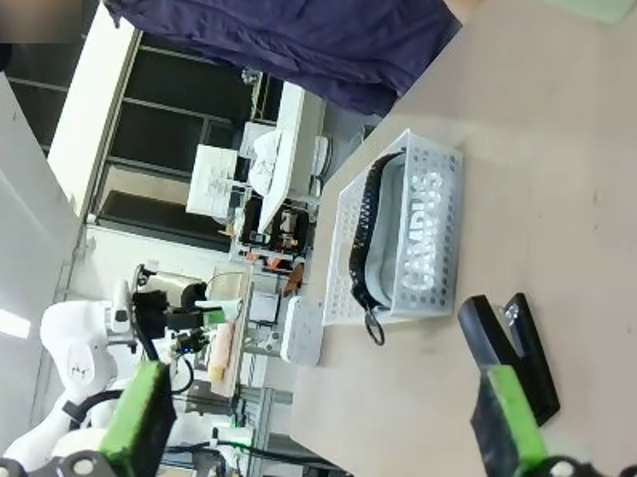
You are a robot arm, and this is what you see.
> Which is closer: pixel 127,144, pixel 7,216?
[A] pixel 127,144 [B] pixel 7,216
B
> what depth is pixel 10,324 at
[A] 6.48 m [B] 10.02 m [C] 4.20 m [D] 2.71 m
C
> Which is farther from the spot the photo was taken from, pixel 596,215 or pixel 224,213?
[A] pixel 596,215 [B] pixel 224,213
B
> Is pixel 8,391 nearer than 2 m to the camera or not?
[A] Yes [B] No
B
